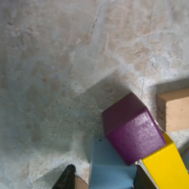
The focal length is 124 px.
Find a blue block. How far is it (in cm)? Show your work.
Location: (101, 158)
Edges: (89, 168), (137, 171)
Span in the image = sqrt((137 - 89)^2 + (171 - 168)^2) = 48 px
Physical span ≈ 3.2 cm
Distance from the camera = focal length * physical span / span in the image = 124 * 3.2 / 48 = 8.3 cm
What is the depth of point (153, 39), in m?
0.085
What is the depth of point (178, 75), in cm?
9.4
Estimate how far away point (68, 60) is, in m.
0.087
